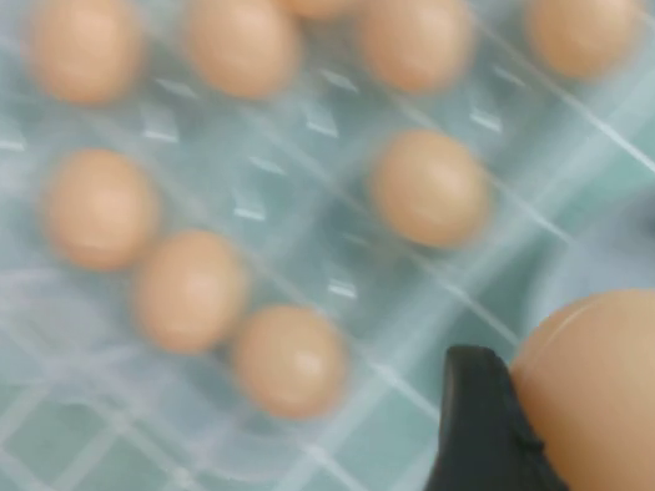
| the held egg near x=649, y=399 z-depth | 10 cm |
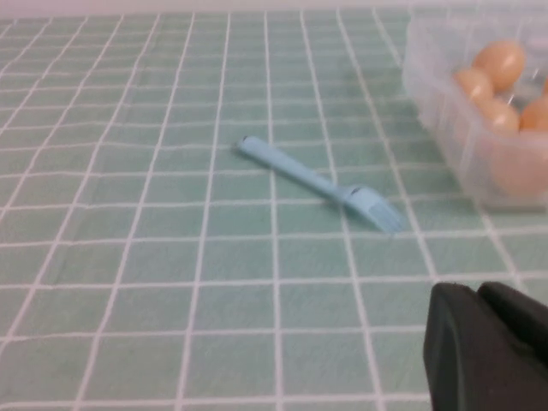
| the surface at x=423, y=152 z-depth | 40 cm |
